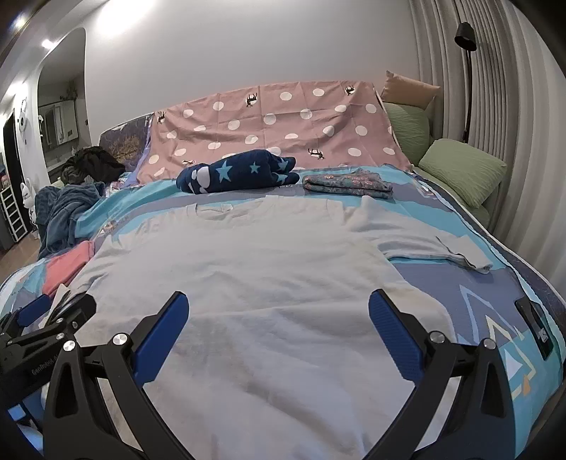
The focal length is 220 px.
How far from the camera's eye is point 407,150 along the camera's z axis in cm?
109.6

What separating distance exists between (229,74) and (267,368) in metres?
1.515

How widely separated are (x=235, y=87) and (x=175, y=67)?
0.503 metres

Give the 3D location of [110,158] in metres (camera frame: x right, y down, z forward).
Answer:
(-1.064, -0.455, 1.011)

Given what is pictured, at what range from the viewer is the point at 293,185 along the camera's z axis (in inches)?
21.52

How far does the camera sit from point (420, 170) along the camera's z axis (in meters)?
1.046

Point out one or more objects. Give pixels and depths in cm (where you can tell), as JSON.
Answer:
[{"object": "pale grey T-shirt", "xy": [248, 269], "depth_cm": 27.8}, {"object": "bed", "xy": [495, 283]}, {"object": "folded floral garment", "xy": [348, 184], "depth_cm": 47.4}]

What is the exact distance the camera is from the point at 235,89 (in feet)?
3.824

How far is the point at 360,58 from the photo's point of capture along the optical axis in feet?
3.479

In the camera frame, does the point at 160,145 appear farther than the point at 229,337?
Yes

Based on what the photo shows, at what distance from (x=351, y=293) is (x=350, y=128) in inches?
42.77

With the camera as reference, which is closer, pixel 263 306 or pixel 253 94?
pixel 263 306

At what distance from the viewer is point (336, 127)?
1050mm

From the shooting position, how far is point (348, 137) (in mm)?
1041

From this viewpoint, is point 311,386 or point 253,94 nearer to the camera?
point 311,386

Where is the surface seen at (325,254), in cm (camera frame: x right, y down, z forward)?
(6.3, 3.2, 29.1)

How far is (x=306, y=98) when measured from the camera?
1104mm
